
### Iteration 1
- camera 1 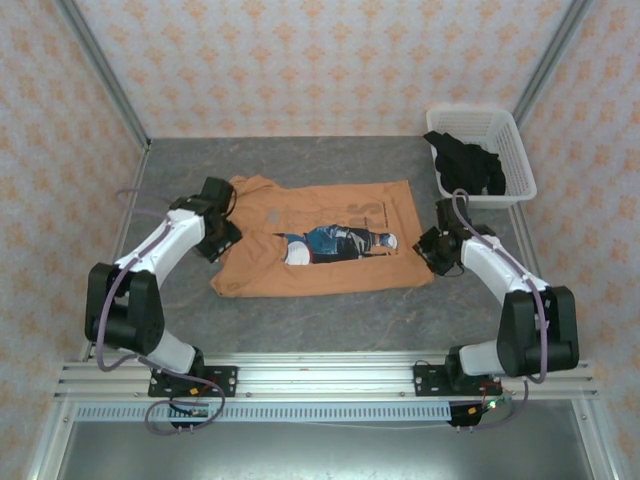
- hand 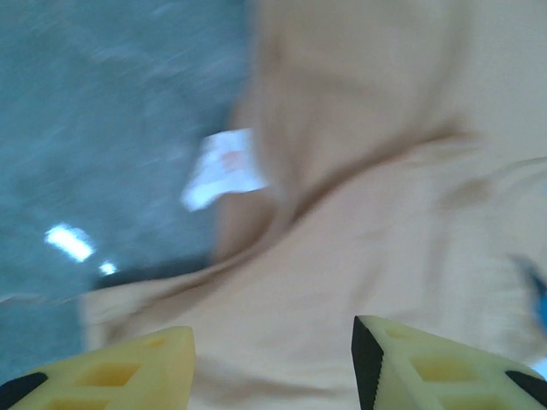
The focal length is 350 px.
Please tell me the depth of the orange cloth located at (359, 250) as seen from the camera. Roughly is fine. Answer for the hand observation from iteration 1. Around 17 cm.

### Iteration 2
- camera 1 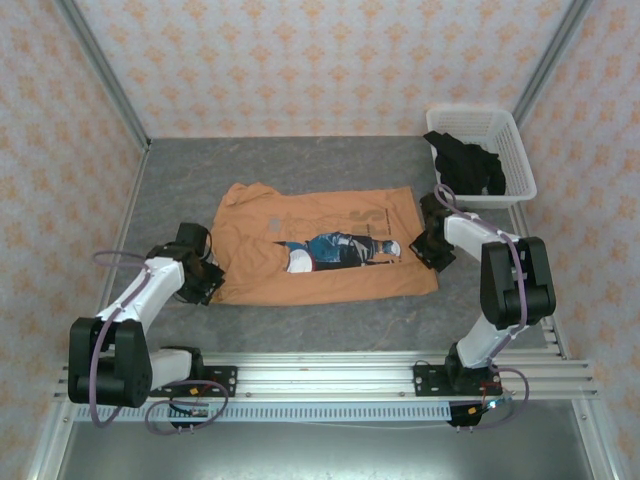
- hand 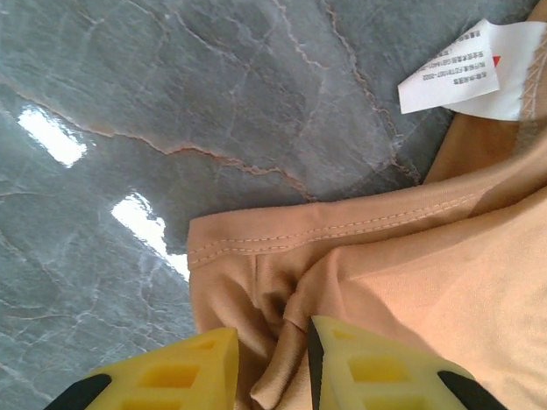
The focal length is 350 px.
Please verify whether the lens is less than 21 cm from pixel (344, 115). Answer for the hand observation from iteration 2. yes
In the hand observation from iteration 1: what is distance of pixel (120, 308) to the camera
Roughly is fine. Somewhere near 16 cm.

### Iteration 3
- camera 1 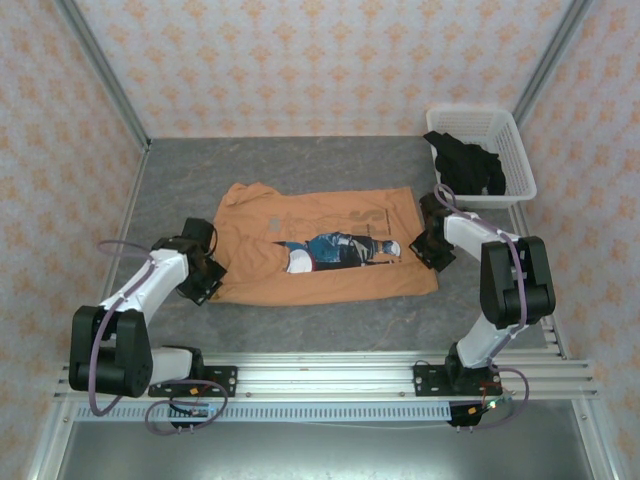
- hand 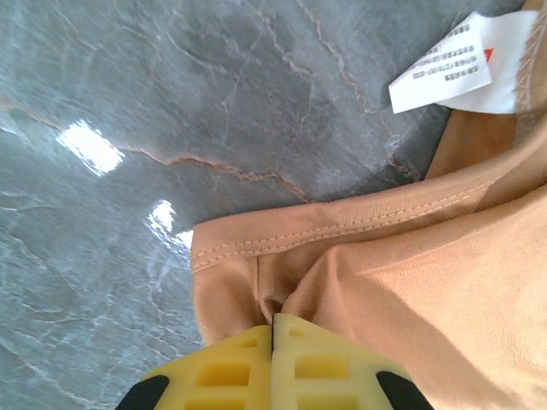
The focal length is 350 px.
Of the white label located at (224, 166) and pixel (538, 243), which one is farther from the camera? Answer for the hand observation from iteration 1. Pixel (538, 243) is the more distant one.
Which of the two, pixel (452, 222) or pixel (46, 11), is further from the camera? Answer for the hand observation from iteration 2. The more distant is pixel (452, 222).
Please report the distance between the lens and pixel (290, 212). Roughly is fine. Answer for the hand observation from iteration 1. Roughly 16 cm.
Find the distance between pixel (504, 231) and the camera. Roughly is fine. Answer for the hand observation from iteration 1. Pixel (504, 231) sits about 18 cm away.
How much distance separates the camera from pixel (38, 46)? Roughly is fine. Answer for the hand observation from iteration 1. About 14 cm.
